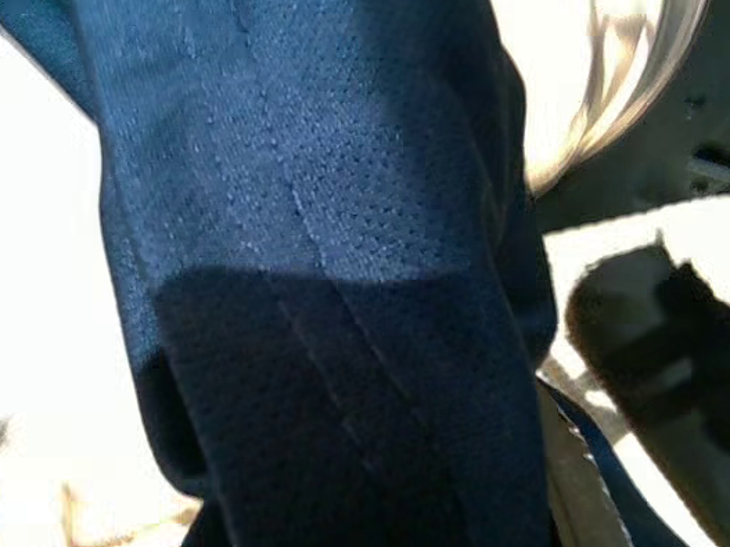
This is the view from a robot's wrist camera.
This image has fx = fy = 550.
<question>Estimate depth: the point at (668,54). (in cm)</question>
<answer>Estimated at 27.8 cm.</answer>
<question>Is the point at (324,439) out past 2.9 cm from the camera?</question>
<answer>yes</answer>
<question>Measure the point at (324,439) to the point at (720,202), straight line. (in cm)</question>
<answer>About 36.0 cm, straight-line.</answer>
